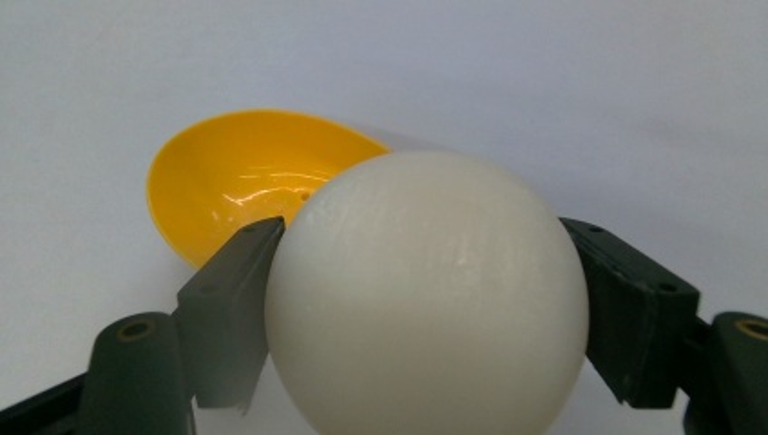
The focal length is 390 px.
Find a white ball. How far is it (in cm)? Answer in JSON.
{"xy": [428, 314], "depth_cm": 6.4}
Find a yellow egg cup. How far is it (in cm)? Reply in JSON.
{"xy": [238, 169], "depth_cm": 17.8}
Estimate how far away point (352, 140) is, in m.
0.167
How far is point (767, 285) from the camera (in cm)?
16.3
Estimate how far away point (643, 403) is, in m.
0.069
